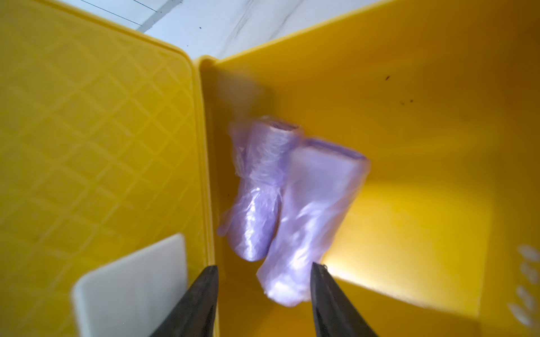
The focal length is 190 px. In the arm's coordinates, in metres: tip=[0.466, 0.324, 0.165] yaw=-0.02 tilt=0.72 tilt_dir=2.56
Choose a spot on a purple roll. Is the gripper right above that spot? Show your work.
Purple roll: pixel (306, 243)
Spot straight below the gripper: (291, 252)
Error right in the image: about 0.009 m
Error up in the image: about 0.007 m
Image right, in the arm's axes = (cos(yaw), sin(yaw)) = (cos(-0.02), sin(-0.02)) = (1.000, -0.020)
Image up, in the arm's axes = (-sin(yaw), cos(yaw)) = (0.020, 1.000)
Move = error right * image right + error up * image up = 0.009 * (1.000, -0.020) + 0.007 * (0.020, 1.000) = (0.009, 0.007) m
Goal = tip + move = (0.466, 0.324) + (0.009, 0.007) = (0.475, 0.331) m
Distance to move = sqrt(0.009^2 + 0.007^2) = 0.011 m
Lined up (within 0.02 m)? 0.011 < 0.02, so yes
